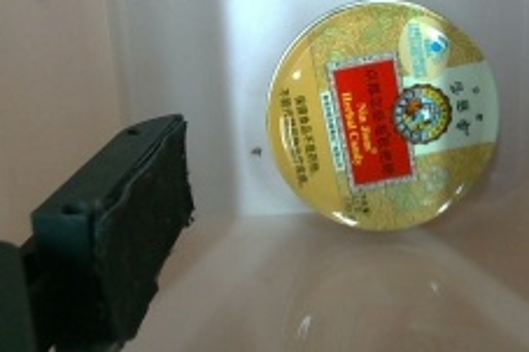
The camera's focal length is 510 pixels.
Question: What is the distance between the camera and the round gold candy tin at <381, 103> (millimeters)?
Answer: The round gold candy tin at <381, 103> sits about 148 mm away.

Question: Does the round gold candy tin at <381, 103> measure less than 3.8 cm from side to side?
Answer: No.

